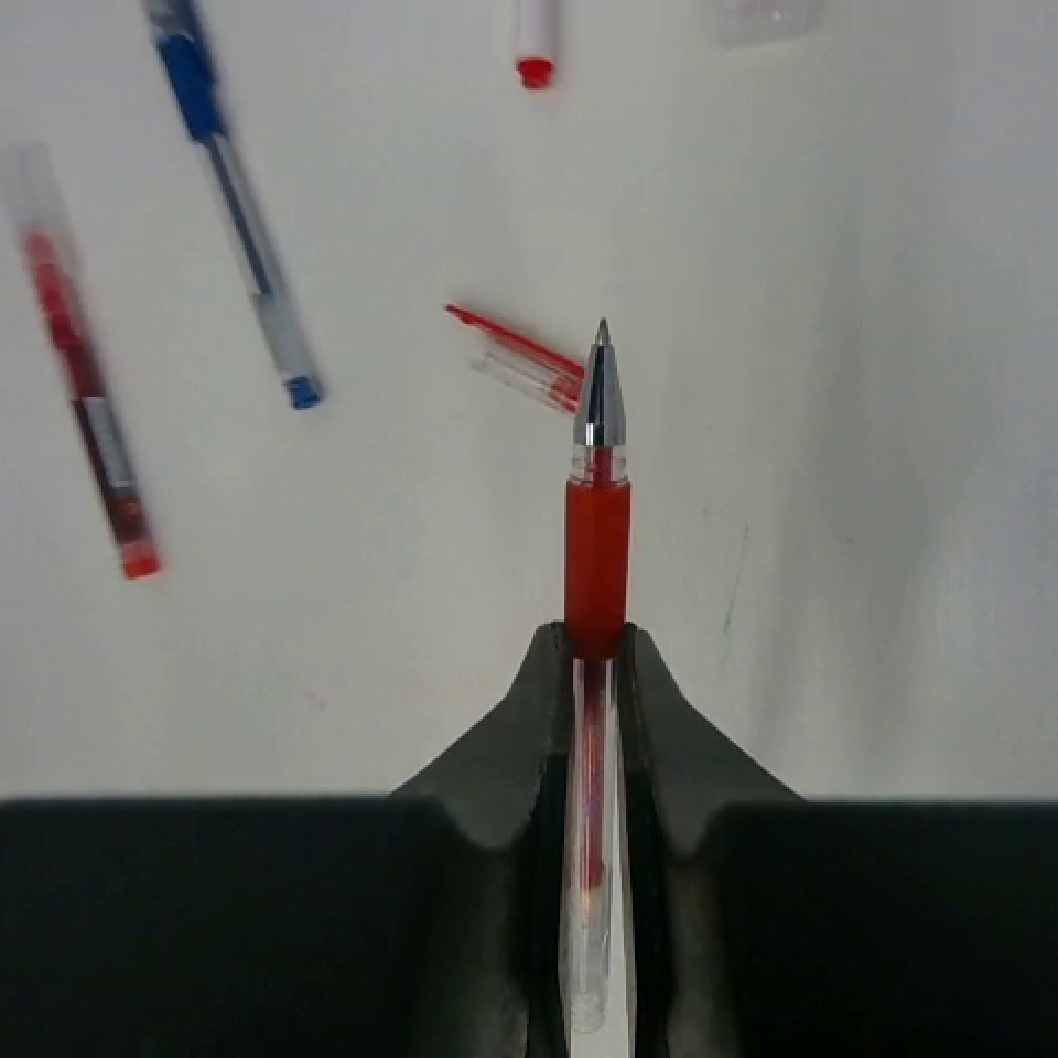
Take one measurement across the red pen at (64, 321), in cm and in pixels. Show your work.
True size ≈ 14.4 cm
Opposite edges: (17, 147), (135, 578)
Size in the image = sqrt((135 - 17)^2 + (578 - 147)^2) = 447 px
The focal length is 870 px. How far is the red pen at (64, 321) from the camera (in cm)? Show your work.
Depth = focal length * true size / size in the image = 870 * 14.4 / 447 = 28.0 cm
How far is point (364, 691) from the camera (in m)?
0.259
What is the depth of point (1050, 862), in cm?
3.3
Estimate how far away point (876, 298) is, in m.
0.211
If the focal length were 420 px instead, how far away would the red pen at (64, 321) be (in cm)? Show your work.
Depth = focal length * true size / size in the image = 420 * 14.4 / 447 = 13.5 cm
